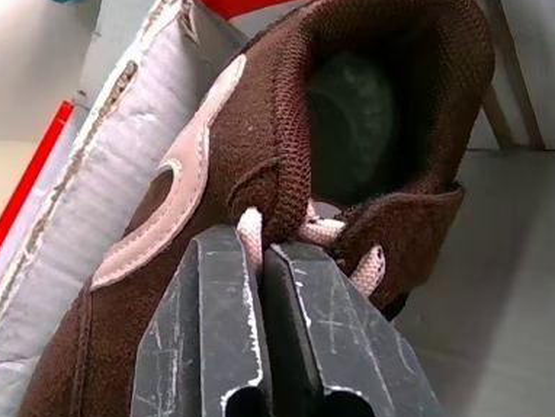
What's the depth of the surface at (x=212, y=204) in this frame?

0.109 m.

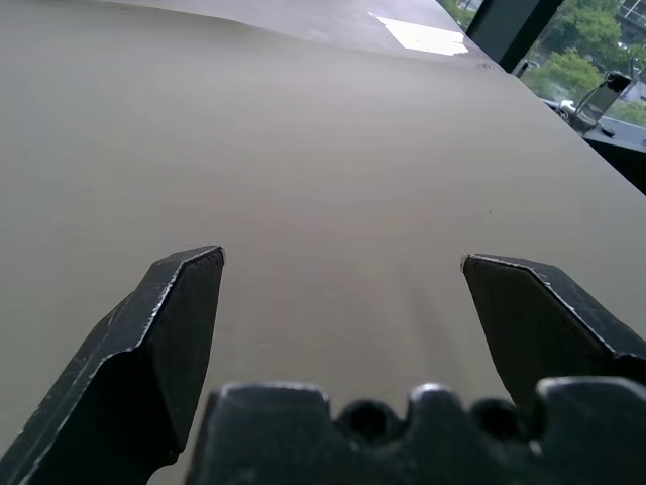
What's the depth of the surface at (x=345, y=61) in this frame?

0.343 m.

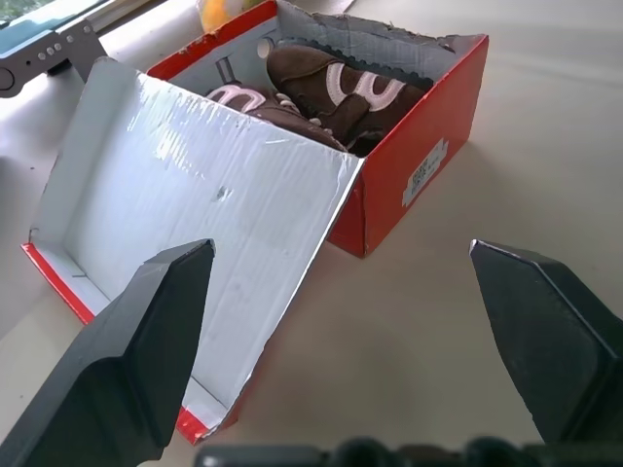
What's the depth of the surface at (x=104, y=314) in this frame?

0.068 m.

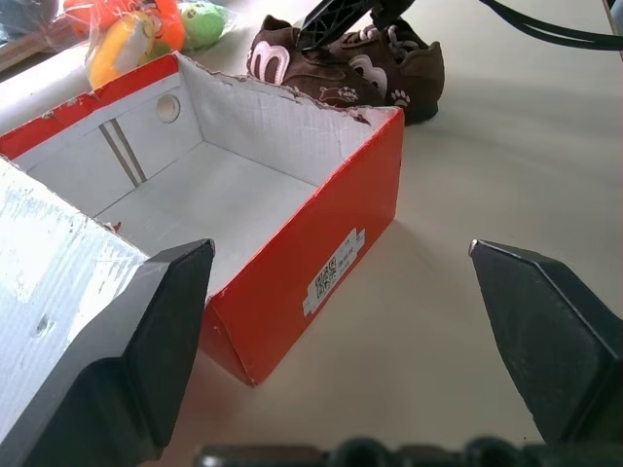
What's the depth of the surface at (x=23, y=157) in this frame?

0.236 m.

